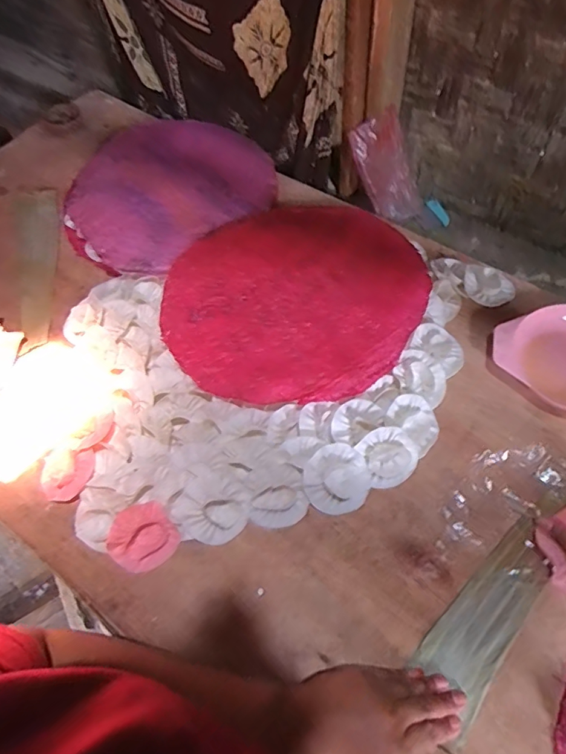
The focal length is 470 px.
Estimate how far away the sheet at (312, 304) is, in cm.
62.4
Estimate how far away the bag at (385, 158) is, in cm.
78.0
